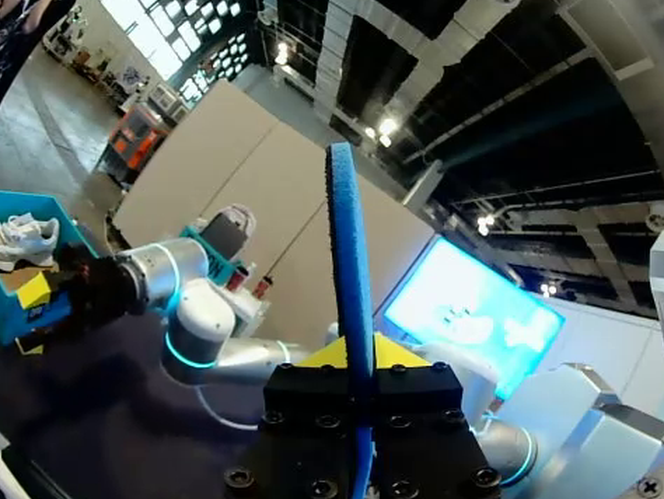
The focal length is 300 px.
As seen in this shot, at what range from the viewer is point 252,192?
2230 millimetres

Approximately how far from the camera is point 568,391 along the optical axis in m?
0.346

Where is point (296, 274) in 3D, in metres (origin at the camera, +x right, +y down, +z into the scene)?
(-0.261, 0.179, 2.146)

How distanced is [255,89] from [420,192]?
5.690 m

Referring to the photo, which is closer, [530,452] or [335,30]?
[530,452]

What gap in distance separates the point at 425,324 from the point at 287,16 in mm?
7149

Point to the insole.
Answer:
[348, 283]

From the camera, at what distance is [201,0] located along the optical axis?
14.897 ft

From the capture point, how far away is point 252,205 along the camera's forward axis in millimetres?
2220

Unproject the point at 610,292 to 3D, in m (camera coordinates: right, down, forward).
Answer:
(7.547, 1.456, 5.431)

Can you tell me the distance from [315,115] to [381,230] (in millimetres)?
7028

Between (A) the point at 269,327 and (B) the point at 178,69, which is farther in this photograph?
(B) the point at 178,69

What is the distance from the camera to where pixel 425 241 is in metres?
2.067

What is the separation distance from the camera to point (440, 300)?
1763 mm

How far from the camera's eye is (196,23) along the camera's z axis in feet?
16.376

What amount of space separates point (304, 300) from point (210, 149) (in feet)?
4.802

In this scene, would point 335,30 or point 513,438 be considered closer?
point 513,438

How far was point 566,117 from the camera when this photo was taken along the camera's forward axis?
3.158 metres
